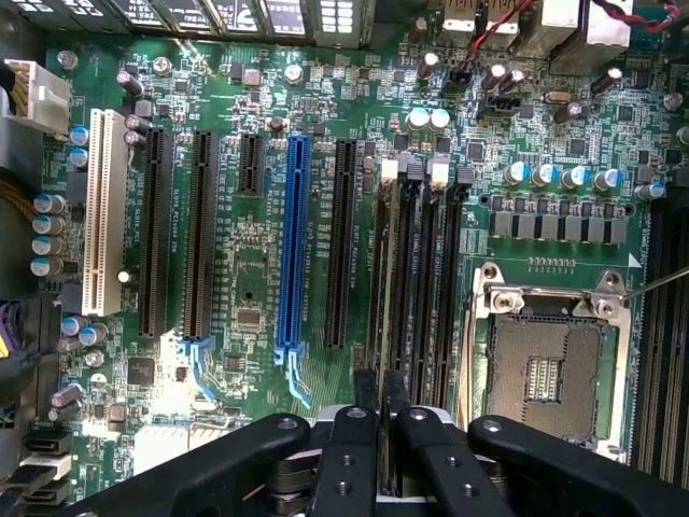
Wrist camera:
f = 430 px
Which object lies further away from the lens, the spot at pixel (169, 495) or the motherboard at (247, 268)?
the motherboard at (247, 268)

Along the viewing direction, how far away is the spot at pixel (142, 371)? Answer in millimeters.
187 mm

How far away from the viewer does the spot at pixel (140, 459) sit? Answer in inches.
7.1 in

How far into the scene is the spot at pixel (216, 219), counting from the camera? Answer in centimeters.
18.6 cm

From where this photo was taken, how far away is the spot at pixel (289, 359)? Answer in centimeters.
18.1 cm

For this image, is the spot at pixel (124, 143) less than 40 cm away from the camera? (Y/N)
Y

